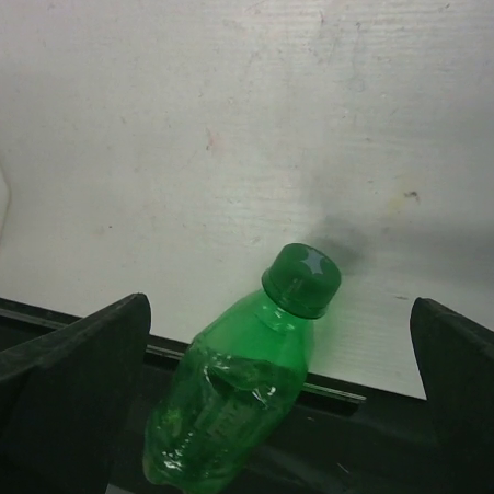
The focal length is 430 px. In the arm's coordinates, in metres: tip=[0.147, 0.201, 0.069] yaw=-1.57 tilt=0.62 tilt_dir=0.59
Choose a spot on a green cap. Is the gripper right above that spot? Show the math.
Green cap: at (302, 279)
Going straight down, the gripper lands at: (313, 267)
Gap right in the image ≈ -0.003 m
Gap up in the image ≈ -0.004 m
Image right, in the arm's axes = (cos(yaw), sin(yaw)) = (cos(-1.57), sin(-1.57)) = (0.001, -1.000)
Image up, in the arm's axes = (-sin(yaw), cos(yaw)) = (1.000, 0.001)
Move = gap right · image right + gap up · image up = -0.003 · (0.001, -1.000) + (-0.004) · (1.000, 0.001) = (-0.004, 0.003) m
Goal = tip + move = (0.147, 0.201) + (-0.004, 0.003) = (0.143, 0.204) m
Distance to move = √((-0.004)² + 0.003²) = 0.005 m
Lined up (within 0.02 m)? 0.005 < 0.02, so yes
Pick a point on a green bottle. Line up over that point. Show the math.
Green bottle: at (239, 378)
Going straight down, the gripper lands at: (313, 267)
Gap right in the image ≈ -0.027 m
Gap up in the image ≈ -0.050 m
Image right, in the arm's axes = (cos(yaw), sin(yaw)) = (cos(-1.57), sin(-1.57)) = (0.001, -1.000)
Image up, in the arm's axes = (-sin(yaw), cos(yaw)) = (1.000, 0.001)
Move = gap right · image right + gap up · image up = -0.027 · (0.001, -1.000) + (-0.050) · (1.000, 0.001) = (-0.050, 0.027) m
Goal = tip + move = (0.147, 0.201) + (-0.050, 0.027) = (0.097, 0.228) m
Distance to move = √((-0.050)² + 0.027²) = 0.057 m
Lined up before the move (within 0.02 m)? 0.057 ≥ 0.02, so no
